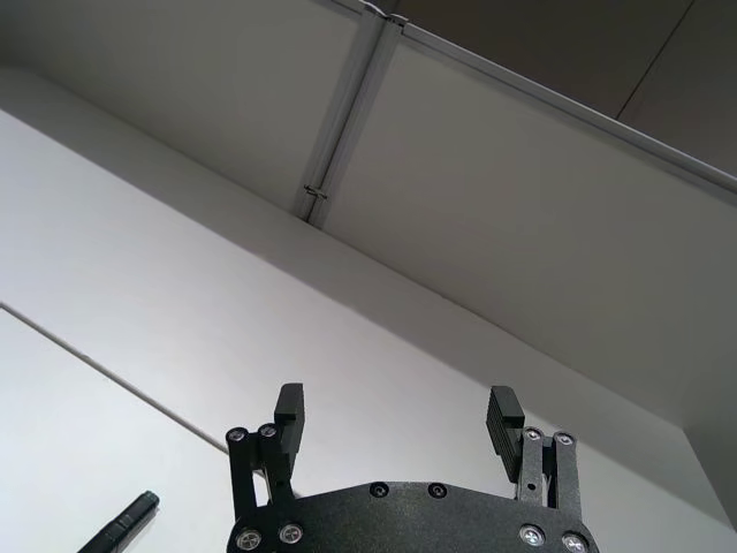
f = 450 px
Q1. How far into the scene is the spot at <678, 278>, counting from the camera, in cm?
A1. 72.1 cm

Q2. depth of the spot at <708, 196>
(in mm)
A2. 676 mm

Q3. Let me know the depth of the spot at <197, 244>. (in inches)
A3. 24.9 in

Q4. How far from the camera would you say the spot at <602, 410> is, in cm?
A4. 72.1 cm

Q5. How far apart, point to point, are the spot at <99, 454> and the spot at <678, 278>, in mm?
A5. 809 mm

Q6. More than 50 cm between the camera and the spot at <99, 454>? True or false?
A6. false

